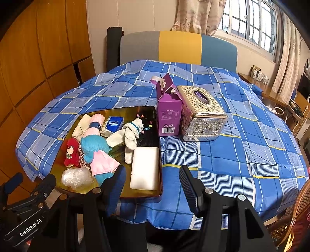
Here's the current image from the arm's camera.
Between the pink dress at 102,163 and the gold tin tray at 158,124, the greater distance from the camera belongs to the gold tin tray.
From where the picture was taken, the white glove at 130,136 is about 288 millimetres away.
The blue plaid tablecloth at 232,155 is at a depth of 294 millimetres.
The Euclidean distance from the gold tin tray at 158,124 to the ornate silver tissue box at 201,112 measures 120 millimetres.
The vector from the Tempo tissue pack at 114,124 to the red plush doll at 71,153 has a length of 155 millimetres.
